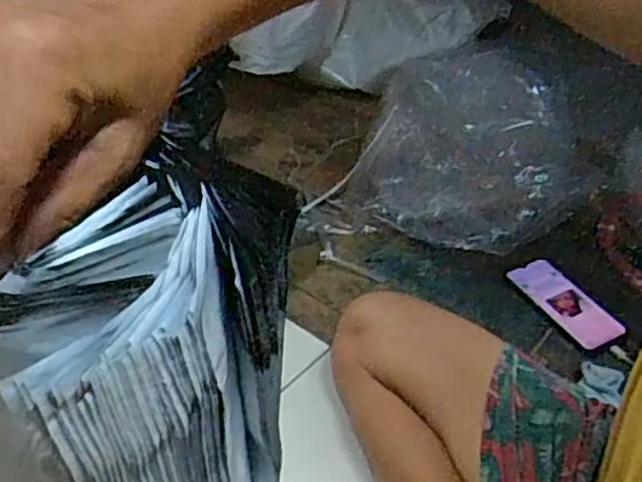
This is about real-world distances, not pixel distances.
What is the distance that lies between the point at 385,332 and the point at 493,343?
0.11 m

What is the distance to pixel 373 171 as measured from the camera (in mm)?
994

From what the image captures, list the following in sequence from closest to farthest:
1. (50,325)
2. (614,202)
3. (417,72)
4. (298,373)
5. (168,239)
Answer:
1. (50,325)
2. (168,239)
3. (298,373)
4. (614,202)
5. (417,72)

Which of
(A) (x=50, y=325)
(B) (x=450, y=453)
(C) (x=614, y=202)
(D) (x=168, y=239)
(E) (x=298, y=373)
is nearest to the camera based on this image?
(A) (x=50, y=325)

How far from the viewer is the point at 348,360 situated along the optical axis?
2.295 feet

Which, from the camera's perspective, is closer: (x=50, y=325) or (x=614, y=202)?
(x=50, y=325)

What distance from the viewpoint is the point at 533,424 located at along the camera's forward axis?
1.972 ft

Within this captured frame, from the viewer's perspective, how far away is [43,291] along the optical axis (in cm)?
21.1

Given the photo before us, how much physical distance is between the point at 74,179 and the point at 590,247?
871 mm

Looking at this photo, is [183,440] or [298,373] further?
[298,373]

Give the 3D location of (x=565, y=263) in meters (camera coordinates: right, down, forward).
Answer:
(0.348, 0.032, 0.973)

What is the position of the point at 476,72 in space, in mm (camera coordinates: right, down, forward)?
(251, -273, 1100)

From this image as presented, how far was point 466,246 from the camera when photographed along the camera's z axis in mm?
975

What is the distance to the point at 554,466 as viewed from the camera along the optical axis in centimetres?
57.4

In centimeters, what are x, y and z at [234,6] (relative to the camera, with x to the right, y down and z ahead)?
(-3.6, -9.8, 28.4)

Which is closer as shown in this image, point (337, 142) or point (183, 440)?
point (183, 440)

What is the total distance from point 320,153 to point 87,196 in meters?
0.93

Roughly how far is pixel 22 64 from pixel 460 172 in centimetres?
82.8

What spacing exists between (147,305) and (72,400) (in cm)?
3.5

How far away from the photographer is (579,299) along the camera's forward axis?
2.977ft

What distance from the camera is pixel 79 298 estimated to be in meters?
0.21

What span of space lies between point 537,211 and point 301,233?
0.34 m

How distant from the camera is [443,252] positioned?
970mm
